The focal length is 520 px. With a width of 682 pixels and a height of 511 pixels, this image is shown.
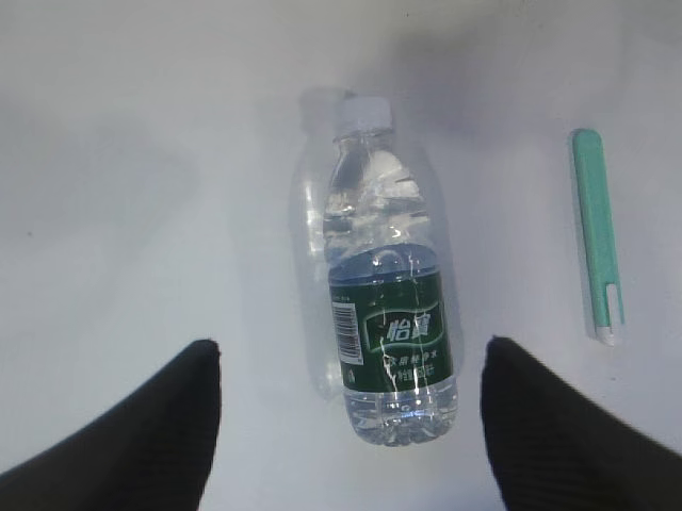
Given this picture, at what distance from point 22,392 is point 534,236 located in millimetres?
311

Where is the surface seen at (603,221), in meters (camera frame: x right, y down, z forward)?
(0.155, -0.009, 0.313)

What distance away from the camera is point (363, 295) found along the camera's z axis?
10.16 inches

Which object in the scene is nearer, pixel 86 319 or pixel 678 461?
pixel 678 461

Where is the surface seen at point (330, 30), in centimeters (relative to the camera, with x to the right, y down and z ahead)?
(-0.6, -12.1, 30.7)

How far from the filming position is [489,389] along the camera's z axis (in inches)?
4.46

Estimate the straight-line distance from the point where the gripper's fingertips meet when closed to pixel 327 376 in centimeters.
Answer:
19.8

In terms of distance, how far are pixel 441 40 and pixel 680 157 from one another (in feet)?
0.531

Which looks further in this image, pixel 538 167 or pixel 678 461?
pixel 538 167

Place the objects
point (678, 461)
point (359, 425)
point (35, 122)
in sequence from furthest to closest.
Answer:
point (35, 122)
point (359, 425)
point (678, 461)

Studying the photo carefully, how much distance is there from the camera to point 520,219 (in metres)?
0.317

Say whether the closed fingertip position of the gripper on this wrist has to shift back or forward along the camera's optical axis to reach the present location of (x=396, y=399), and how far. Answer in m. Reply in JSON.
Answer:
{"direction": "forward", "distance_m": 0.136}

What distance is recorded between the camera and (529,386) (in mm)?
94

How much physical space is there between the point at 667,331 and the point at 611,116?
0.446 feet

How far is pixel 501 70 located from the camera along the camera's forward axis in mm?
314

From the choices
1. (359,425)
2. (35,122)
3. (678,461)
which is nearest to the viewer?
(678,461)

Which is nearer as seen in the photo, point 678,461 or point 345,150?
point 678,461

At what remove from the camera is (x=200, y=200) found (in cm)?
30.5

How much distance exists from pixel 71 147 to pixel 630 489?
12.30 inches

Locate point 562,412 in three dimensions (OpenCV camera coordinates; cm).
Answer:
(3.6, 2.8, 8.6)

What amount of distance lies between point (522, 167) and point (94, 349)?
10.73 inches

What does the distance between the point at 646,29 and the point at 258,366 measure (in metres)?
0.308

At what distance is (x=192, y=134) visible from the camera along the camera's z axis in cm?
30.4

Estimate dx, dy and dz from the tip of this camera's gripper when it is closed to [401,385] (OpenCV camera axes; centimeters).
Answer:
(2.7, 4.0, 13.5)

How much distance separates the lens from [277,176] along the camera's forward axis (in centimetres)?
30.7

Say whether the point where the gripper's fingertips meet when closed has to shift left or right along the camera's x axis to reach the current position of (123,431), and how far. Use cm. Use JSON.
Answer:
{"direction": "left", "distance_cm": 3.5}

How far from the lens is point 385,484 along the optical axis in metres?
0.315
